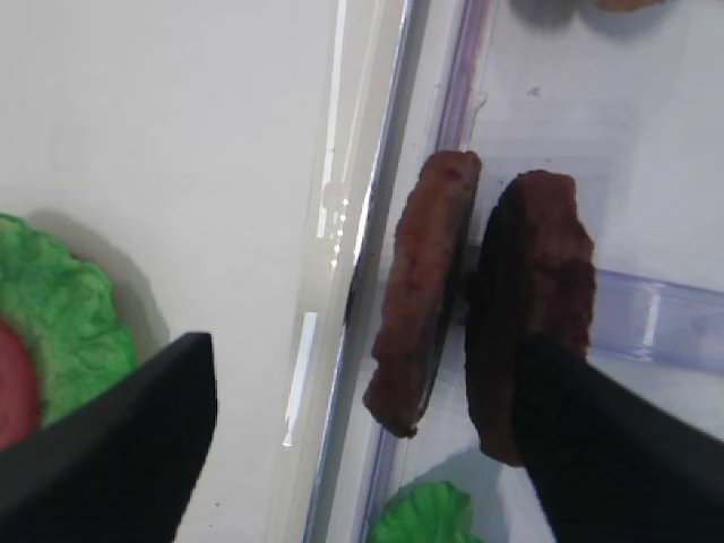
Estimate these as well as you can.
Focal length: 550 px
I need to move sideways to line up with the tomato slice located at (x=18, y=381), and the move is 13.0 centimetres left.
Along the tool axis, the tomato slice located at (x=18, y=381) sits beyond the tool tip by 7.3 centimetres.
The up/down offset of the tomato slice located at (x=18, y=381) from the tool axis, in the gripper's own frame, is 5.4 centimetres down.
